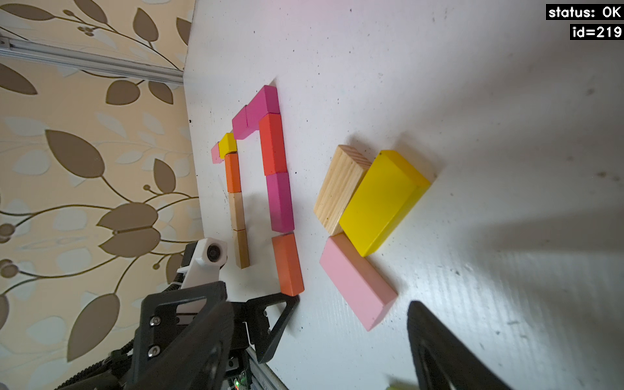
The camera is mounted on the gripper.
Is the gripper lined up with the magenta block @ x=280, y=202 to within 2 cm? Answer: nope
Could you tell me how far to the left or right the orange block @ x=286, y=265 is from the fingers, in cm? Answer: left: 3.1
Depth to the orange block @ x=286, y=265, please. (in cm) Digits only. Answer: 22.7
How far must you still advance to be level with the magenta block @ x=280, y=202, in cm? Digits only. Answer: 13.4
